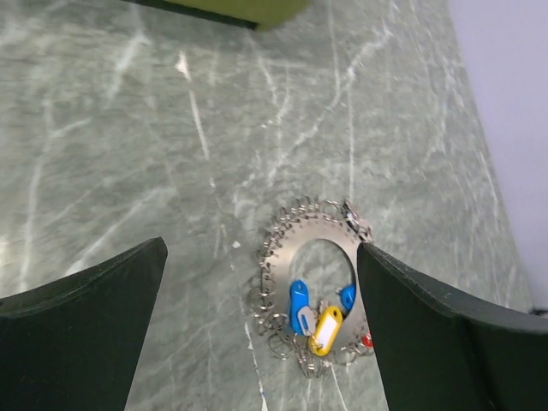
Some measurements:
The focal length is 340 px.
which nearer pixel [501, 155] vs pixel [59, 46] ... pixel [59, 46]
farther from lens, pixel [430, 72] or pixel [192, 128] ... pixel [430, 72]
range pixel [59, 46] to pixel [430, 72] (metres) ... 0.54
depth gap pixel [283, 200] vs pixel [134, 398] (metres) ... 0.10
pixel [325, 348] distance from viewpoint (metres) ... 0.30
